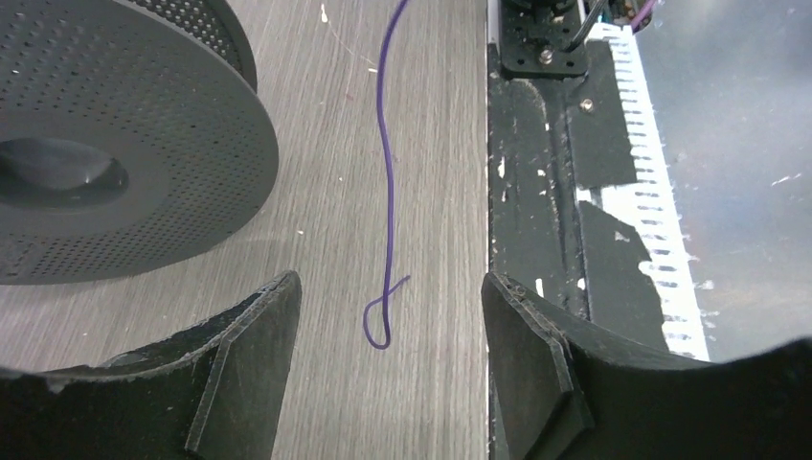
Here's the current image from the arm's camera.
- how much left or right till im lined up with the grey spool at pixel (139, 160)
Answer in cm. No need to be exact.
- 12cm left
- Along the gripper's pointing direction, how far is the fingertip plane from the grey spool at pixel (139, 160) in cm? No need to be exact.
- around 7cm
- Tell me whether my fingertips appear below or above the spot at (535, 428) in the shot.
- above
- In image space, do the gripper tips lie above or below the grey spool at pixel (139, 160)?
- below
